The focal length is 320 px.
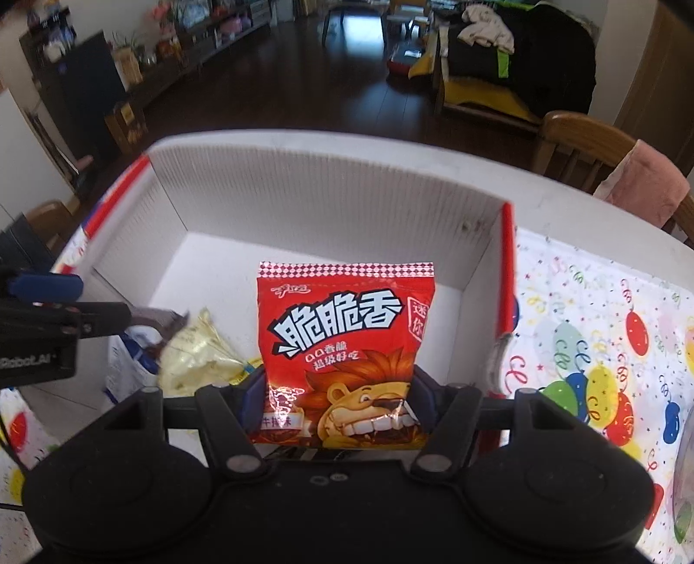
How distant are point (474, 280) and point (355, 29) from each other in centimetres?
379.2

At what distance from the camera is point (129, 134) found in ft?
5.27

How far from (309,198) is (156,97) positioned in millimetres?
2775

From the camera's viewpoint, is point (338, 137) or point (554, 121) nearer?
point (338, 137)

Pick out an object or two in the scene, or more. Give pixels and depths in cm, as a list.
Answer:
- white cardboard box [304,191]: 22.1 cm

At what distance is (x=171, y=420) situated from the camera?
7.9 cm

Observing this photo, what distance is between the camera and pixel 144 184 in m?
0.22

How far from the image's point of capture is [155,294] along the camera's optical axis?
0.899 ft

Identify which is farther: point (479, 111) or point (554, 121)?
point (479, 111)

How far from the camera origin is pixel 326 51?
227.1 cm

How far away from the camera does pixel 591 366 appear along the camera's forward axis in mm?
219

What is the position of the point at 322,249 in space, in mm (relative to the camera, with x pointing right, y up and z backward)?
(-15, 39, -270)

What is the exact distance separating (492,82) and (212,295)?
5.570 ft

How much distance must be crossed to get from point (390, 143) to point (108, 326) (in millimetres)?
355

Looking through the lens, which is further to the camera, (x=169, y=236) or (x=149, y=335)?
(x=169, y=236)

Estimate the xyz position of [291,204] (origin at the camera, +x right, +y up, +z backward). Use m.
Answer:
(-0.037, 0.068, -0.235)

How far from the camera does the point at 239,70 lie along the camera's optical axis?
85.64 inches

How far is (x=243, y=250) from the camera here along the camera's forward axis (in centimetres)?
29.1
